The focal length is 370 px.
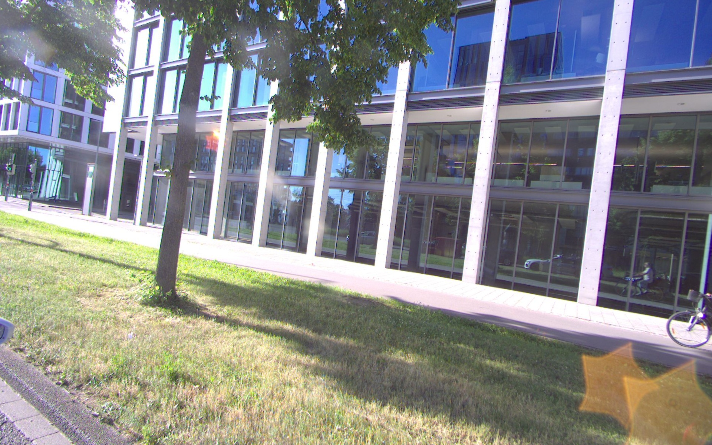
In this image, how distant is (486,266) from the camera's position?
1673 cm

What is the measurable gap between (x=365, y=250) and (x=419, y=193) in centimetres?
1338

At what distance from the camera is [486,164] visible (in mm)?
13517

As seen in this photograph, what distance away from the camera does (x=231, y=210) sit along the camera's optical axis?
2344cm

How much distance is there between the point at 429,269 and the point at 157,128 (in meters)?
20.9

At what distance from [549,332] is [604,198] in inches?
255

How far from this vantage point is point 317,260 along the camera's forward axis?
15.9 metres

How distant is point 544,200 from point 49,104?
49269mm

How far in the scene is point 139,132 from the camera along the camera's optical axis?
27.9 metres

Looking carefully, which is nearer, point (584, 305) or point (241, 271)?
point (241, 271)

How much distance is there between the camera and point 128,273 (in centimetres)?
746

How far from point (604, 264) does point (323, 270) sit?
1005 centimetres

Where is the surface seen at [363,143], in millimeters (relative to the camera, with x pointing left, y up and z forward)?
(-90, 1398, 5990)

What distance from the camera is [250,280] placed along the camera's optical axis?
876 centimetres

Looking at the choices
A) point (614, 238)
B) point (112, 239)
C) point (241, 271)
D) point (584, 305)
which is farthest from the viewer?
point (112, 239)

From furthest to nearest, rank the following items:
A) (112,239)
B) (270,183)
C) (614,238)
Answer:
(270,183) → (112,239) → (614,238)

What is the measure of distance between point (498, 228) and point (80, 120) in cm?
4707

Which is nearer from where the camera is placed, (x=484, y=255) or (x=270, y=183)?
(x=484, y=255)

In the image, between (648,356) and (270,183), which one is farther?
(270,183)

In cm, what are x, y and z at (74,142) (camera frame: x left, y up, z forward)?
(3193, 974, 4125)

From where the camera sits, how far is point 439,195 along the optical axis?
16.4 metres

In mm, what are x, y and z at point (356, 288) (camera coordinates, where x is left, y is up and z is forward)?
(37, -1477, 9969)

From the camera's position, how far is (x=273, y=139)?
19359 mm
